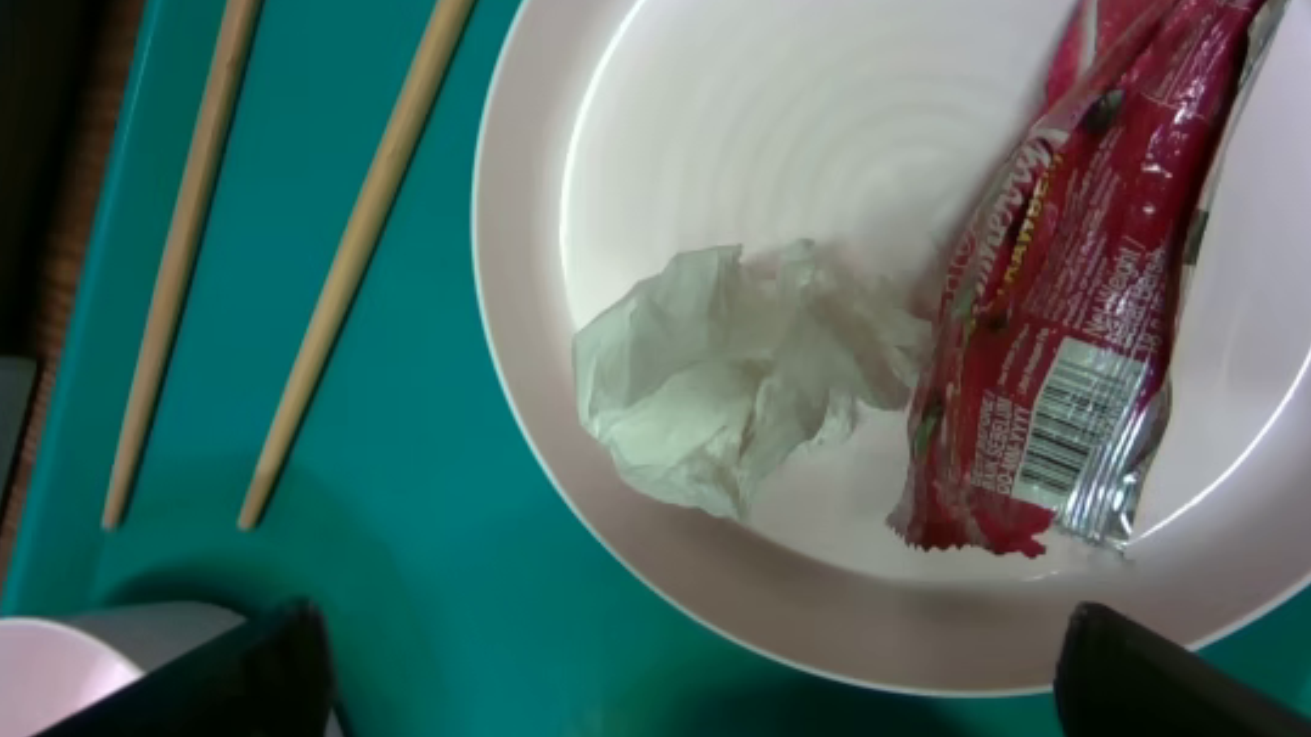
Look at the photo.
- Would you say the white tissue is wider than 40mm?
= Yes.
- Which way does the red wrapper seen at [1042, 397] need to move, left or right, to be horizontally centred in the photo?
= left
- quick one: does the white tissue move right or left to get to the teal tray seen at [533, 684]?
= left
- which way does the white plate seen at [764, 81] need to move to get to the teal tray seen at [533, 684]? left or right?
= left
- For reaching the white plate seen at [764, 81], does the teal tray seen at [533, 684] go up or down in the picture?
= up
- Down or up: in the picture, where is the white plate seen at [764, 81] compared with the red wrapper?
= up
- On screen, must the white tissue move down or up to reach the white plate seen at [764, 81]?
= up
